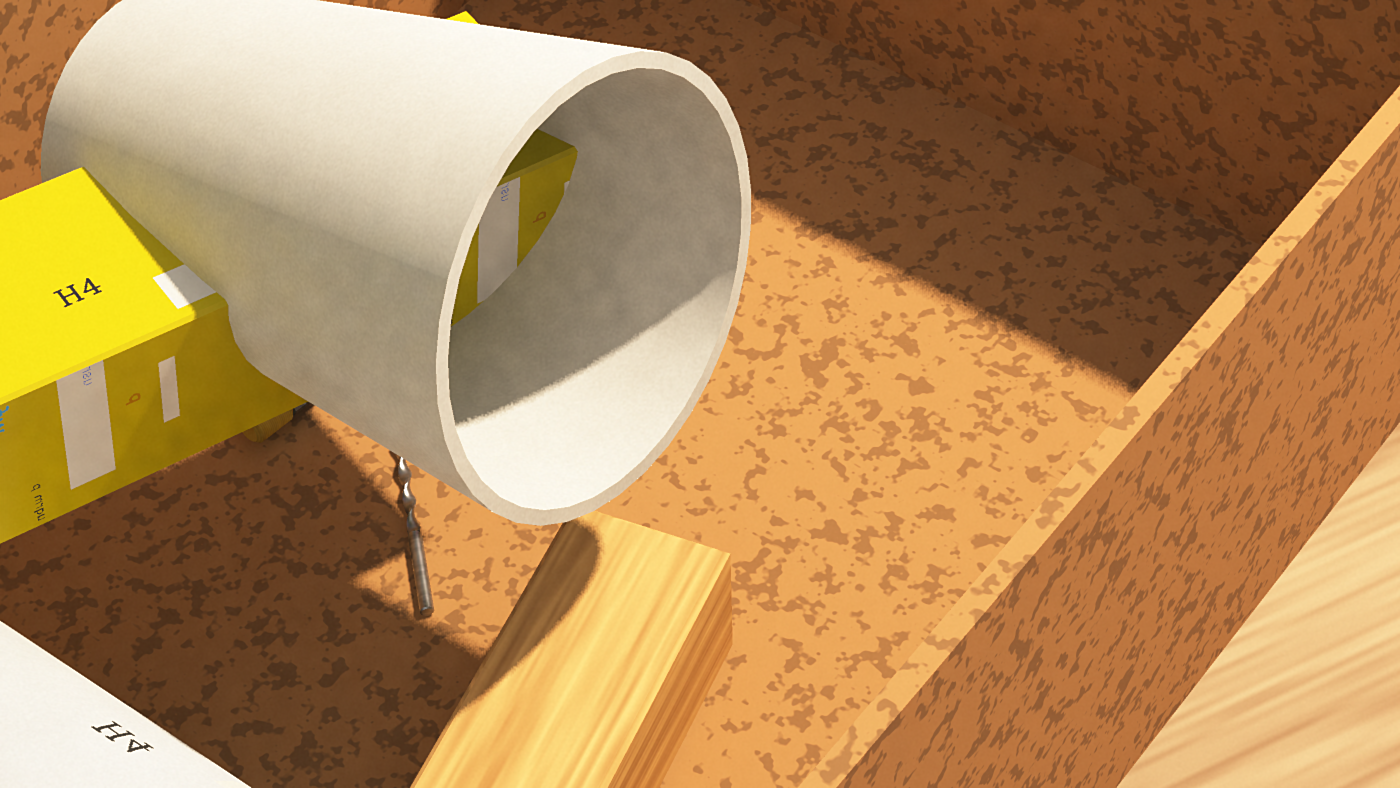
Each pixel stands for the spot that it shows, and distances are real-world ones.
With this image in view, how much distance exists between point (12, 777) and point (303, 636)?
0.119 meters

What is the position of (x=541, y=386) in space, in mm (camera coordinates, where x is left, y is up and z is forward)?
(30, 1, 573)

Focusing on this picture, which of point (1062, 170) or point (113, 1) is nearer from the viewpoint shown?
point (113, 1)

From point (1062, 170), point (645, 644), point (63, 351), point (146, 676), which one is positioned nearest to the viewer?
point (63, 351)

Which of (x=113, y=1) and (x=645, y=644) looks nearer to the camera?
(x=645, y=644)

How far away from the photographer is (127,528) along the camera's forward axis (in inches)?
25.24

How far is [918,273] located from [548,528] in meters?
0.111

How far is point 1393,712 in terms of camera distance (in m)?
0.605

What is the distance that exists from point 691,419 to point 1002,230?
0.302 ft

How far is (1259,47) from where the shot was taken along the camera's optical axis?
65.0 cm

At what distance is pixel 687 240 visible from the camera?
22.37 inches

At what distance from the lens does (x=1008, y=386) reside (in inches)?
26.07

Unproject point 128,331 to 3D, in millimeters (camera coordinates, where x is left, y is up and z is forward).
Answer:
(102, 11, 533)

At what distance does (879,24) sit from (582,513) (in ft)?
0.716

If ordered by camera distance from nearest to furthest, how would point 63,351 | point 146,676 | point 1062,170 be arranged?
point 63,351, point 146,676, point 1062,170

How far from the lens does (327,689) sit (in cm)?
61.2

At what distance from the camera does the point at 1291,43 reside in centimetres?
64.3

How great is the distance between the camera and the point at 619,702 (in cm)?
56.8

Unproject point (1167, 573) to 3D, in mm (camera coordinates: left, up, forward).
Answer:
(-87, -33, 554)

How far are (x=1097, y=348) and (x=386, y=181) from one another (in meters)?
0.216

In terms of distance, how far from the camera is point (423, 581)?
626 mm

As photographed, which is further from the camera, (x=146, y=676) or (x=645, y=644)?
(x=146, y=676)

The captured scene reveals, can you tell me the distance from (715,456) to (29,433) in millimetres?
172
